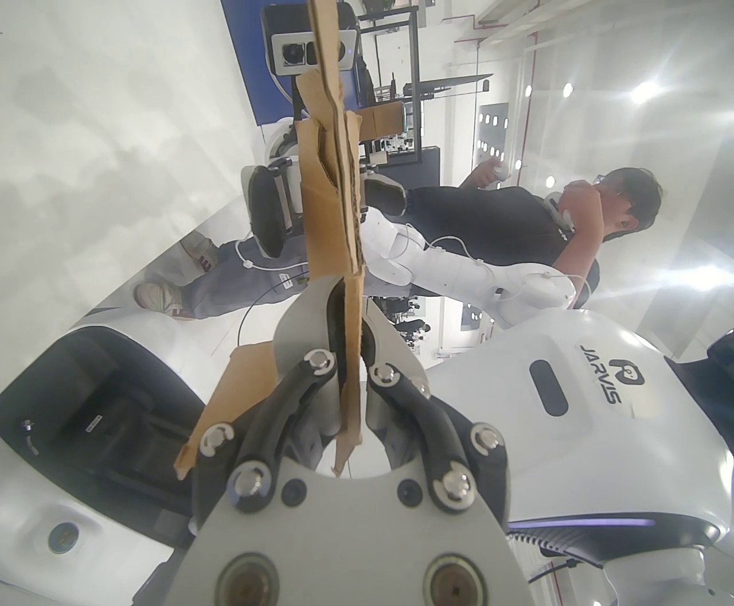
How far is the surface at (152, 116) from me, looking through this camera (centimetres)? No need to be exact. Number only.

33

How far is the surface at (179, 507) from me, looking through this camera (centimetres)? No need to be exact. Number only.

60

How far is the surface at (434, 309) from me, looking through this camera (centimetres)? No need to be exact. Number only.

575

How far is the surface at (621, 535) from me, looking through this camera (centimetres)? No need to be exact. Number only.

24

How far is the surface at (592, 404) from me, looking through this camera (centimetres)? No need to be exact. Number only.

27

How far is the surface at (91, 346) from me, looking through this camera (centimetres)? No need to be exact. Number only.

59

